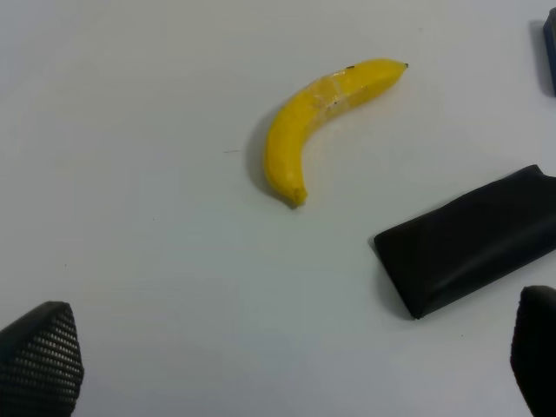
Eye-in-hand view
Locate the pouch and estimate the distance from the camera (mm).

column 473, row 244, 376 mm

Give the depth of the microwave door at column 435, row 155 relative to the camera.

No microwave door in view, so I can't say.

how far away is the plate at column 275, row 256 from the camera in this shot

I can't find the plate in this picture.

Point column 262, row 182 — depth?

435 mm.

